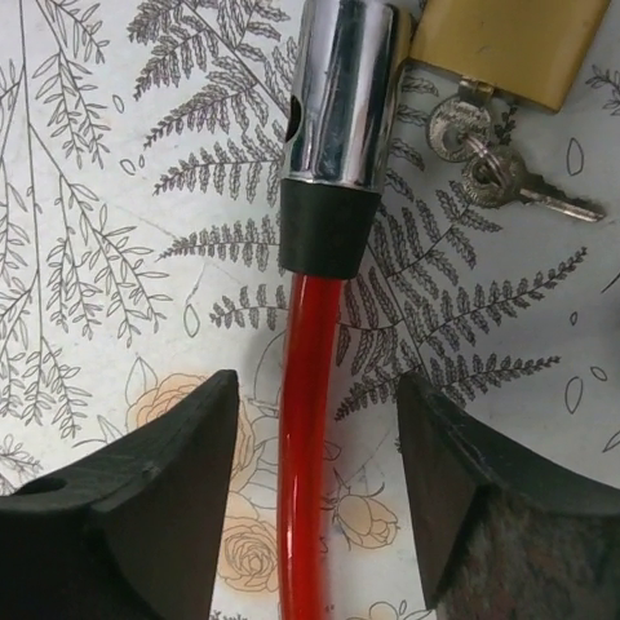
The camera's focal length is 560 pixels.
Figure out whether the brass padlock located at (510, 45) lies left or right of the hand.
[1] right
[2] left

1

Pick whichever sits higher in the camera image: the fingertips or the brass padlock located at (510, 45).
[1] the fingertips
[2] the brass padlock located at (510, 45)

2

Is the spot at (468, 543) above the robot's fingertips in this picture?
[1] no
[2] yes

1

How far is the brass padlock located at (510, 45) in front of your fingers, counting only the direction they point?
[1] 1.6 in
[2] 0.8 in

1

